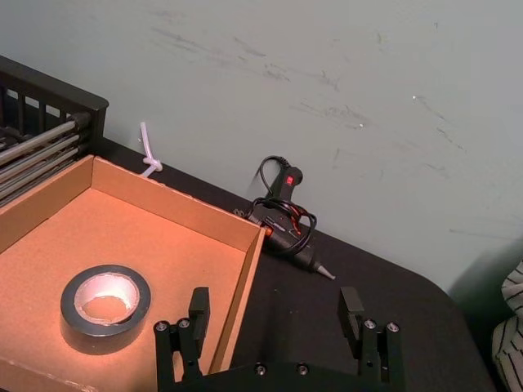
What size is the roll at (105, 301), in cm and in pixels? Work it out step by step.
Actual span ≈ 6.2 cm
Edge pixels: (105, 265), (105, 353)
Apparent span = 353 - 265 = 88 px
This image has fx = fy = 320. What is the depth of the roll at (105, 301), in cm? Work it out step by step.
Depth = focal length * actual span / apparent span = 320 * 6.2 / 88 = 22.5 cm
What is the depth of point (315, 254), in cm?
36.6
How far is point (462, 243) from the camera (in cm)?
43.3
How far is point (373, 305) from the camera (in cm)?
36.5
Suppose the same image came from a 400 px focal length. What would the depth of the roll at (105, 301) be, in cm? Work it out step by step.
Depth = focal length * actual span / apparent span = 400 * 6.2 / 88 = 28.2 cm
